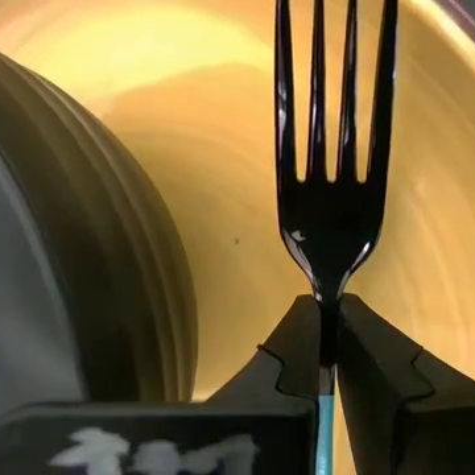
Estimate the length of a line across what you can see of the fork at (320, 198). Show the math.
Actual size: about 2.5 cm
Edges: (278, 196), (384, 201)
Apparent size = sqrt((384 - 278)^2 + (201 - 196)^2) = 106 px
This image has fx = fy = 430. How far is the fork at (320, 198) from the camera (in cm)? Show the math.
Distance = focal length * actual size / apparent size = 430 * 2.5 / 106 = 10.1 cm
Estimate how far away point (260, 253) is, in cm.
13.3
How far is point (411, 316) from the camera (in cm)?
11.8
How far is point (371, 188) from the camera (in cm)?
9.9
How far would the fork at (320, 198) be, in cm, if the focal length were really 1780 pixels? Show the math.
Distance = focal length * actual size / apparent size = 1780 * 2.5 / 106 = 42.0 cm
